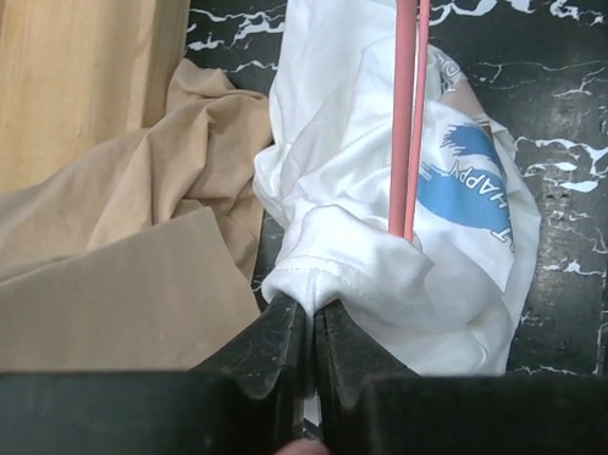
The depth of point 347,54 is 0.360 meters.
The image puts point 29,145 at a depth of 0.499 meters.
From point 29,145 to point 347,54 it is 0.348 meters.
